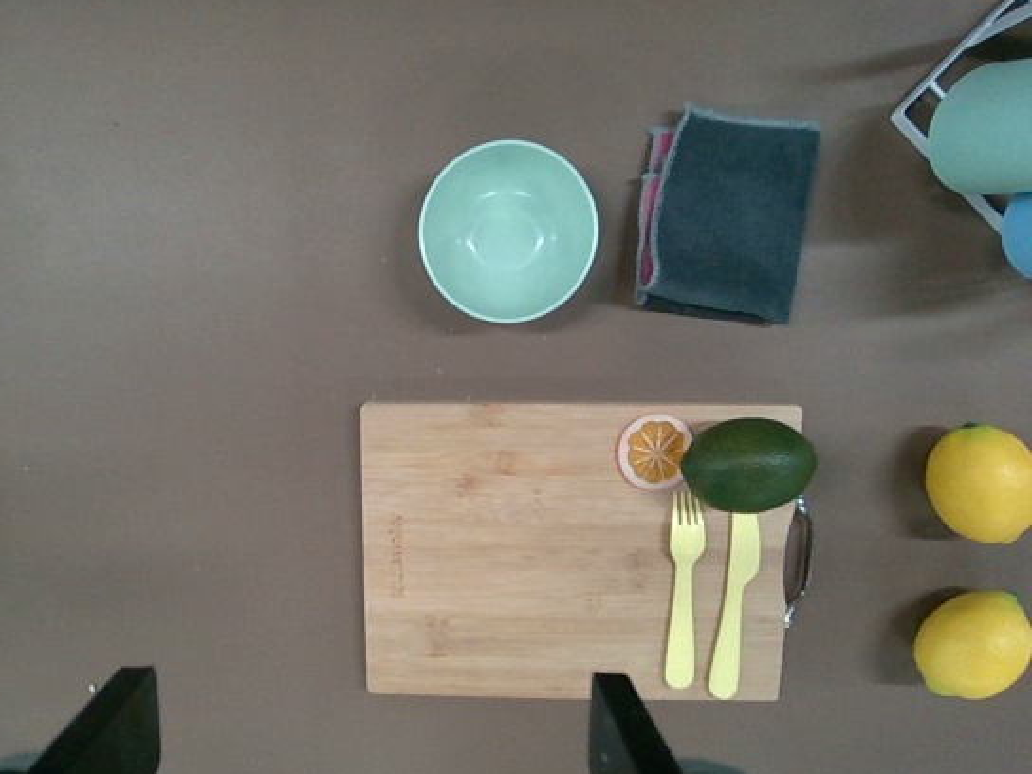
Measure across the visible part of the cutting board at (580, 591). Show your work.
Real span ~ 23.8 cm
Edge pixels: (580, 405), (580, 699)
Apparent span = 699 - 405 = 294 px
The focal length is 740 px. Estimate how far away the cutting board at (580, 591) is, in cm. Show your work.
Distance = focal length * real span / apparent span = 740 * 23.8 / 294 = 59.9 cm
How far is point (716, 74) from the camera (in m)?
0.521
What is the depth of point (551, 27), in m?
0.523
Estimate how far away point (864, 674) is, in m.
0.585
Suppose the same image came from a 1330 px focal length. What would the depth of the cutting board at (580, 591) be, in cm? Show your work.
Distance = focal length * real span / apparent span = 1330 * 23.8 / 294 = 107.7 cm
